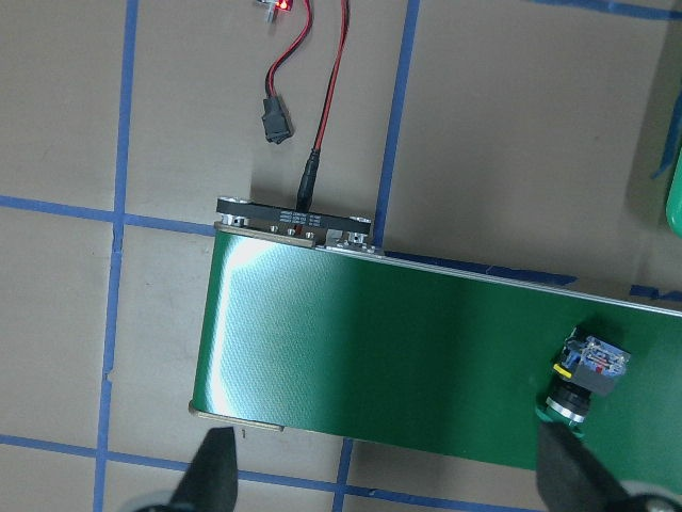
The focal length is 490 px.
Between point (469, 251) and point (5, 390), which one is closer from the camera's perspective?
point (469, 251)

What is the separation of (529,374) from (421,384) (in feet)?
0.28

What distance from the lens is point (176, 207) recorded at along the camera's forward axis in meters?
0.45

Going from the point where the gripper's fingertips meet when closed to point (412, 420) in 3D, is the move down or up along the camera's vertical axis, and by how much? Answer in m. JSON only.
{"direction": "down", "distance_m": 0.075}

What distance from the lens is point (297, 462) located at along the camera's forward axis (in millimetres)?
492

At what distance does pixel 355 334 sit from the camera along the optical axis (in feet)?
1.30

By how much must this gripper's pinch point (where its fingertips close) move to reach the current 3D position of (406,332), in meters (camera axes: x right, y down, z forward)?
(0.038, 0.002, 0.235)

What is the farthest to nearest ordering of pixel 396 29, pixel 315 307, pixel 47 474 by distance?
1. pixel 47 474
2. pixel 396 29
3. pixel 315 307

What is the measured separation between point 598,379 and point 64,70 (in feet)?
1.69

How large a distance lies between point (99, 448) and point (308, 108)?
39.2 cm

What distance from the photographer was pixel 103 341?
18.77 inches

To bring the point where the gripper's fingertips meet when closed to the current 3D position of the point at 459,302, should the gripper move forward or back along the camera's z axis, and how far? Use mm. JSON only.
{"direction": "forward", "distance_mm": 230}

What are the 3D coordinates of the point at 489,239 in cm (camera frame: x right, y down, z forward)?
(13.4, -1.7, 45.3)

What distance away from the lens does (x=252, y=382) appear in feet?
1.32

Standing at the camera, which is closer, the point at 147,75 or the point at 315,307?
the point at 315,307

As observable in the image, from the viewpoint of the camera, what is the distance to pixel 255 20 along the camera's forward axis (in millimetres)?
428

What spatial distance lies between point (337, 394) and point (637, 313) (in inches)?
9.74

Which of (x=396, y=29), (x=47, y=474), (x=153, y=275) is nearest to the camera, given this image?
(x=396, y=29)

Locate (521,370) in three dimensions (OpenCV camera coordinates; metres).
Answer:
(0.143, 0.090, 0.397)

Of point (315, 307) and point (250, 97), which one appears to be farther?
point (250, 97)

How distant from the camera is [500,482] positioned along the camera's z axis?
490 millimetres

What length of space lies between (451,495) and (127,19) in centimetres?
53.8

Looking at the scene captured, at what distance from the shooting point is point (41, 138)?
44.7 centimetres

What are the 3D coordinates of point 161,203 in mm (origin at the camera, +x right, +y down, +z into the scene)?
(-168, -50, 454)

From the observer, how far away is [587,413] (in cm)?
40.3

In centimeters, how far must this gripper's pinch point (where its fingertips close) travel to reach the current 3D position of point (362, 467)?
36.4

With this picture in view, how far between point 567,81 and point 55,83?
17.79 inches
